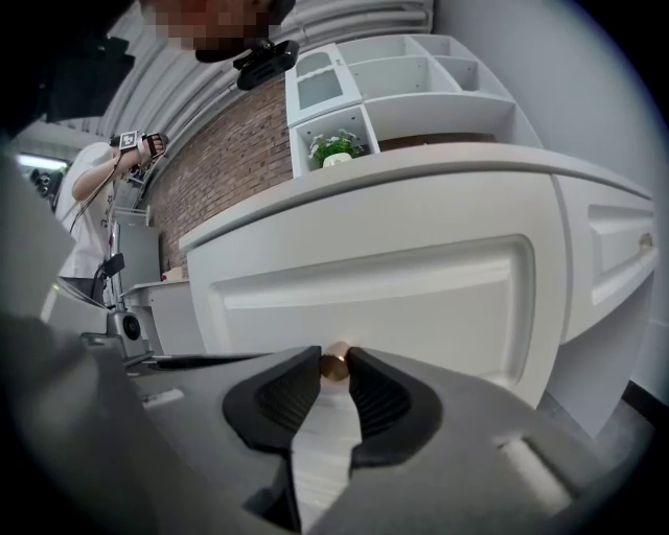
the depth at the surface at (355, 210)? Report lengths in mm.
100 millimeters
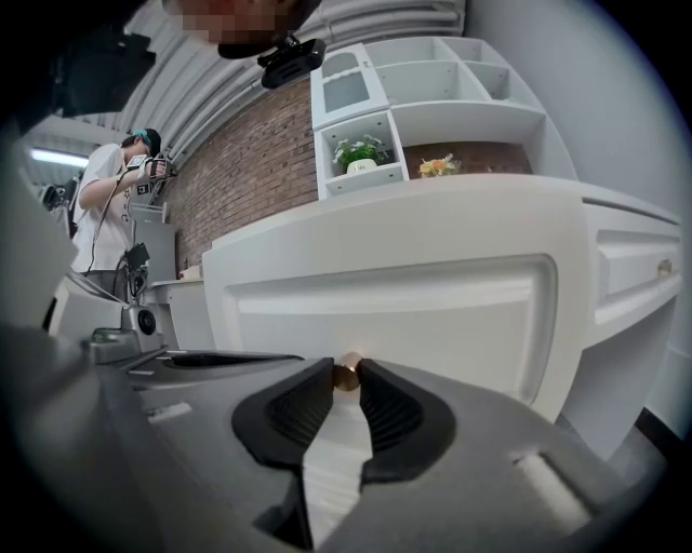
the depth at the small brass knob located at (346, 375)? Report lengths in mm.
96 millimeters
